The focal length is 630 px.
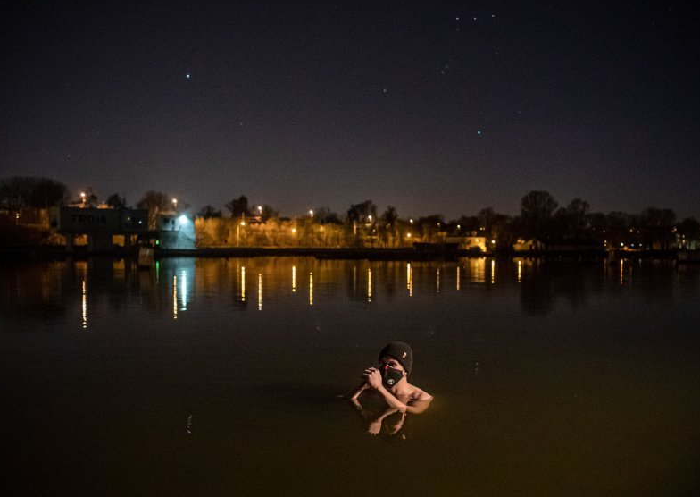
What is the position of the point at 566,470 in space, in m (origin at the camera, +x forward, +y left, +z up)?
(5.84, -2.01, -2.06)

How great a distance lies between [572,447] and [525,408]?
1289 mm

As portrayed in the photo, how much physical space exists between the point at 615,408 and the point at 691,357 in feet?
14.5

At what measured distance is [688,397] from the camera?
837cm

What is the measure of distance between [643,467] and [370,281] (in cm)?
2340

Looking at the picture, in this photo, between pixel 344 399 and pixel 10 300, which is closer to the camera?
pixel 344 399

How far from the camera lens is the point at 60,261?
4853cm

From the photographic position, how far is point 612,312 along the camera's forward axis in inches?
700

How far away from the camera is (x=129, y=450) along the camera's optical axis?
6179mm

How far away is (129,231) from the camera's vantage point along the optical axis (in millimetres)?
70597

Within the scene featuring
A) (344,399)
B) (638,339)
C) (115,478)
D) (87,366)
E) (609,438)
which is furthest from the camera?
(638,339)

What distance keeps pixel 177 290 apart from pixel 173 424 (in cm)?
1707

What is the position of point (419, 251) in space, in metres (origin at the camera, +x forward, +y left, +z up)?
(75.57, -8.31, -0.38)

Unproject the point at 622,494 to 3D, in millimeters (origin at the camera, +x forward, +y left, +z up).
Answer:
(5415, -2347, -2117)

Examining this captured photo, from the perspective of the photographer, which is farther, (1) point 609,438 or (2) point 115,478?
(1) point 609,438

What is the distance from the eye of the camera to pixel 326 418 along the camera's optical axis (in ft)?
23.9

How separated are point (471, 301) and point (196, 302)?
868 centimetres

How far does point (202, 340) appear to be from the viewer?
12319mm

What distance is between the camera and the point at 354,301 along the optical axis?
19.8m

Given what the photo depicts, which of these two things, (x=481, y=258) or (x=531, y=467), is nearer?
(x=531, y=467)

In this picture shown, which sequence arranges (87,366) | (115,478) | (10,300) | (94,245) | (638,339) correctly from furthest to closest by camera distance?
(94,245), (10,300), (638,339), (87,366), (115,478)

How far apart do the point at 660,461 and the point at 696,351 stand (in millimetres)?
6585

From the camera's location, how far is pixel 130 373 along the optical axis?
31.1 feet
